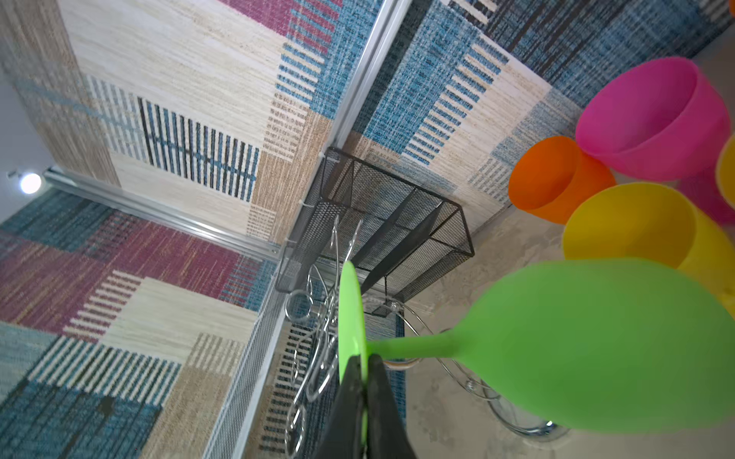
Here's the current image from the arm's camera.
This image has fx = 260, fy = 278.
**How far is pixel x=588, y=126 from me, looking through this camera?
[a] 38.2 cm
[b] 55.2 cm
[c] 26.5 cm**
c

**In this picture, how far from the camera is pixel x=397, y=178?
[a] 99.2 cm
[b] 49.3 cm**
b

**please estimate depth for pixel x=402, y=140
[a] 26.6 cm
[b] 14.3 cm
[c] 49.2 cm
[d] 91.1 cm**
c

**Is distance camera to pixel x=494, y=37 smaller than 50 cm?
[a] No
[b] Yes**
b

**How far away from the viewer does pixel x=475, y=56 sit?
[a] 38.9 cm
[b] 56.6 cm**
a

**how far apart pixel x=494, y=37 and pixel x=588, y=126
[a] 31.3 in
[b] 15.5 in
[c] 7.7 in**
c

